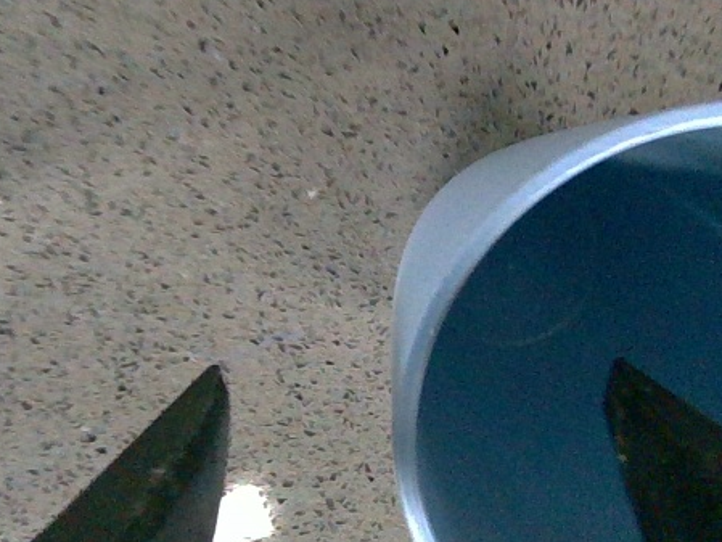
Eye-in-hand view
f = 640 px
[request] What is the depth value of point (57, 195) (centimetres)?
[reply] 17.3
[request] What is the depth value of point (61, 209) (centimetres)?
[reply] 17.4
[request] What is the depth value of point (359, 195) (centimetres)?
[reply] 17.5
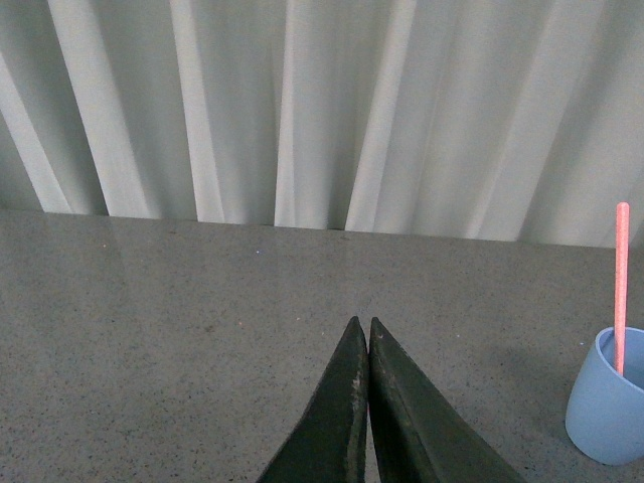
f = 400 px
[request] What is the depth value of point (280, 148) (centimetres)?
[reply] 57.2
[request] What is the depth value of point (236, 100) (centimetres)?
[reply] 56.3
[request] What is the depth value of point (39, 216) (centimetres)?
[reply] 69.5
